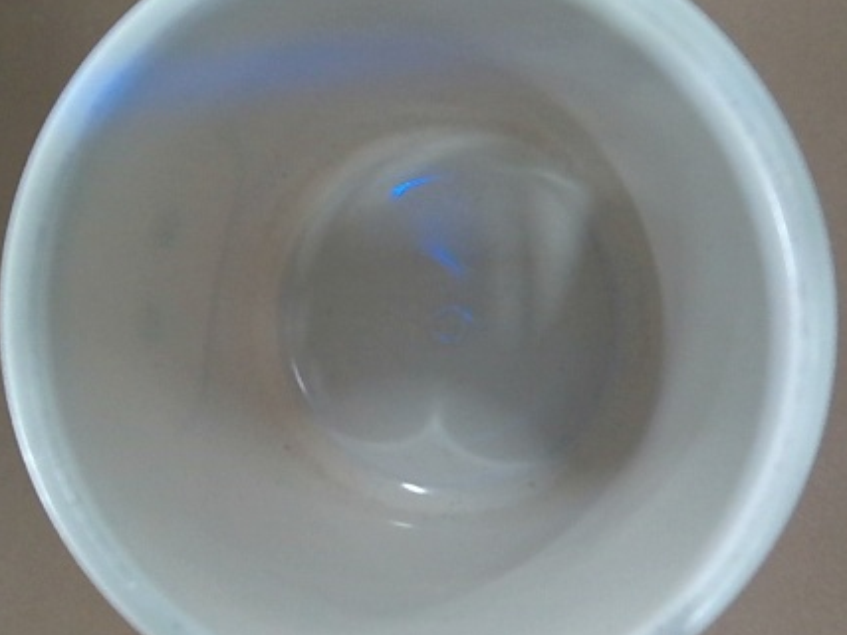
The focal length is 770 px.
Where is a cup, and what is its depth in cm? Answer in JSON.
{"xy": [417, 278], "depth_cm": 17.3}
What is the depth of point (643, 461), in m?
0.143
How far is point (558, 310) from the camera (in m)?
0.173
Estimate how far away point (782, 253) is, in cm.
8.9
